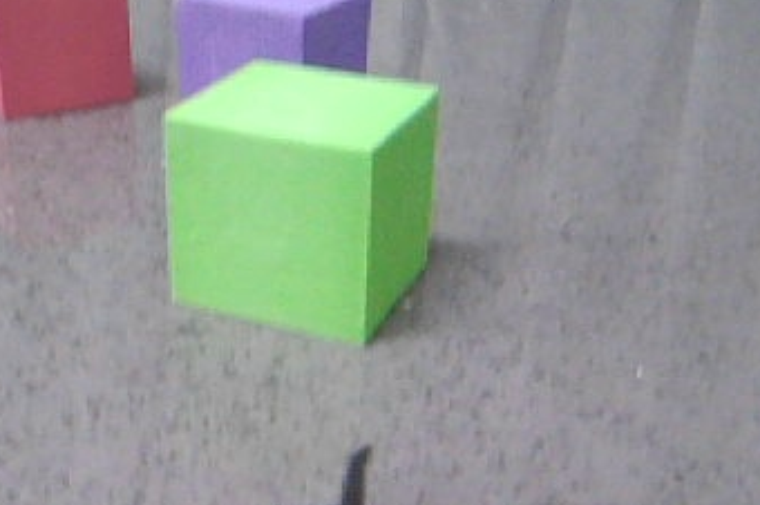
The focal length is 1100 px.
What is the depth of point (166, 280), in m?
0.342
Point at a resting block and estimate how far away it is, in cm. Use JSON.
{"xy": [298, 164], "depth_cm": 28.9}
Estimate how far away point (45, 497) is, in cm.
24.7
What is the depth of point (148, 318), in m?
0.320
